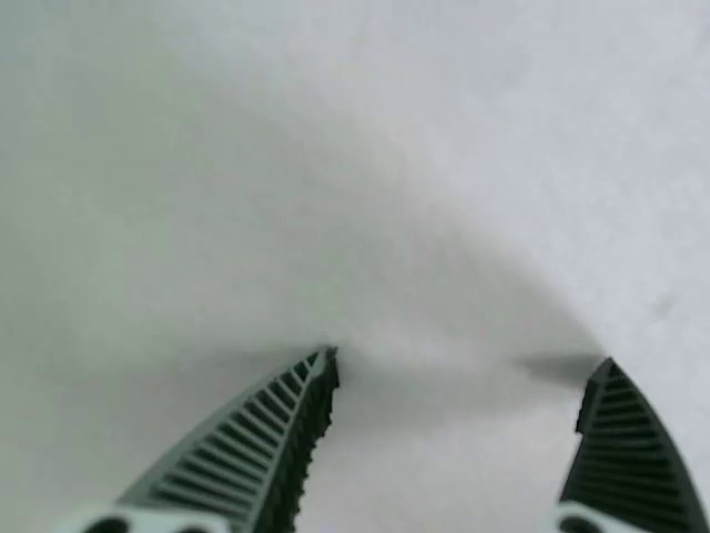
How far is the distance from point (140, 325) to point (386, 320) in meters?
0.066

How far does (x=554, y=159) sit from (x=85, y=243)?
0.376 ft

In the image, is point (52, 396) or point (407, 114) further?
point (52, 396)

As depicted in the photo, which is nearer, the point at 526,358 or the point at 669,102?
the point at 669,102

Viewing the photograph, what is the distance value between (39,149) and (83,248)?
0.025 metres

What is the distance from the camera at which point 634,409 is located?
101 mm

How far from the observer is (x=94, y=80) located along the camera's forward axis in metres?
0.111

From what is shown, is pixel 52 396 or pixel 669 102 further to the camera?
pixel 52 396

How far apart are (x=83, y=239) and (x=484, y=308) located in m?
0.102

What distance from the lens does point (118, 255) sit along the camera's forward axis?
0.418 ft

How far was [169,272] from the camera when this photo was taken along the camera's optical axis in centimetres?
12.8

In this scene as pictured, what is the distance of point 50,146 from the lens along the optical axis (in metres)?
0.119

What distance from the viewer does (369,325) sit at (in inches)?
5.11

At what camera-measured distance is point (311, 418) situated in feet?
0.351

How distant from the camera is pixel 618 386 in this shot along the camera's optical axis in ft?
0.358

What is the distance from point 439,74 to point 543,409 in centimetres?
9.0

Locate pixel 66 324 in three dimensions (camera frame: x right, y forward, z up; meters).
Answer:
(-0.078, 0.135, -0.015)

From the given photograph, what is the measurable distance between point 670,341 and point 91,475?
0.168 m

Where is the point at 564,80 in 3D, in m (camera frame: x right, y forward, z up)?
(0.044, 0.107, 0.040)

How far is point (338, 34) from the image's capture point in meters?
0.106

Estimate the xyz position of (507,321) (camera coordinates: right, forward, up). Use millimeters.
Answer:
(39, 127, -14)
